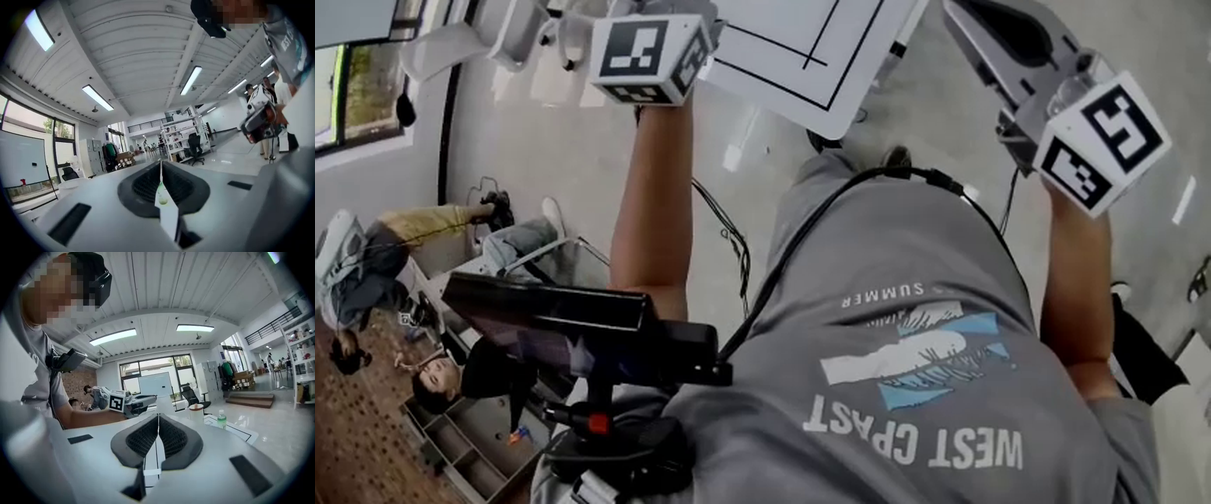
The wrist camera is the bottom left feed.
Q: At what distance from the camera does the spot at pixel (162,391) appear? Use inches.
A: 107.3 in
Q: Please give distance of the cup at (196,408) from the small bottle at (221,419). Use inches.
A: 8.6 in
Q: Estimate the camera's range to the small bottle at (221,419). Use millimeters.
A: 351 mm
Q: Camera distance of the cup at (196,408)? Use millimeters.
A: 549 mm
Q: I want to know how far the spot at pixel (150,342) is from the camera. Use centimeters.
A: 266.8 cm
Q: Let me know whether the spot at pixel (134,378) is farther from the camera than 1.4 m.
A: yes
